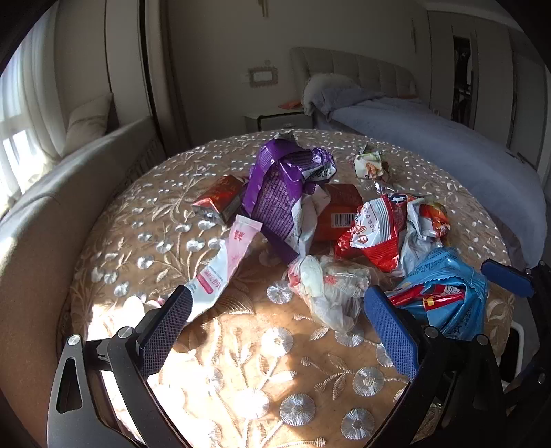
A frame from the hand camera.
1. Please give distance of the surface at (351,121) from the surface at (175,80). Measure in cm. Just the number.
137.5
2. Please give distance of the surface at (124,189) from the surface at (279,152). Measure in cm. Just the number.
54.7
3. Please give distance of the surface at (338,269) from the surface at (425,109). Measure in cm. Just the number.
285.9
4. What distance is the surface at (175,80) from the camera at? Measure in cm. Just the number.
122.5
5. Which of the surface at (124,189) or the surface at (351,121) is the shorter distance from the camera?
surface at (124,189)
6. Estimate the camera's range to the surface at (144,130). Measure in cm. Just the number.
85.5
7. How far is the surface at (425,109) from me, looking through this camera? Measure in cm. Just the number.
179.3
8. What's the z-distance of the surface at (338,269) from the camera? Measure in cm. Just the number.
15.0
